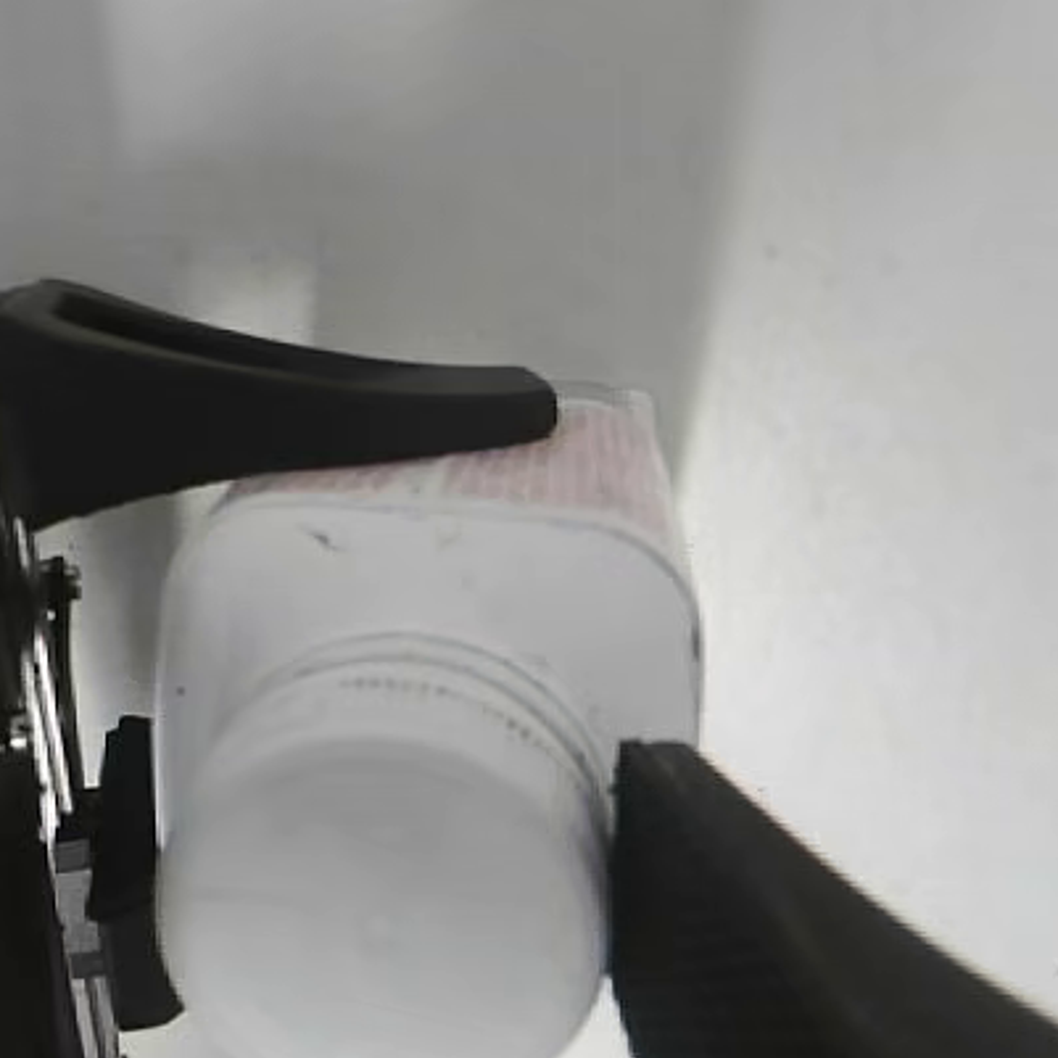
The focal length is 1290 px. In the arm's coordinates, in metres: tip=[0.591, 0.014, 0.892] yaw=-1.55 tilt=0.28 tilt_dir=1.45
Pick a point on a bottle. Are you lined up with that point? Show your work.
Bottle: at (415, 653)
Spot straight below the gripper: (328, 843)
Error right in the picture ≈ 0.007 m
Error up in the picture ≈ 0.018 m
Picture right, in the arm's axes = (cos(yaw), sin(yaw)) = (cos(-1.55), sin(-1.55)) = (0.021, -1.000)
Picture up, in the arm's axes = (-sin(yaw), cos(yaw)) = (1.000, 0.021)
Move = error right * picture right + error up * picture up = 0.007 * (0.021, -1.000) + 0.018 * (1.000, 0.021) = (0.018, -0.007) m
Goal = tip + move = (0.591, 0.014) + (0.018, -0.007) = (0.609, 0.007) m
Distance to move = sqrt(0.018^2 + (-0.007)^2) = 0.019 m
Lined up (within 0.02 m)? 0.019 < 0.02, so yes
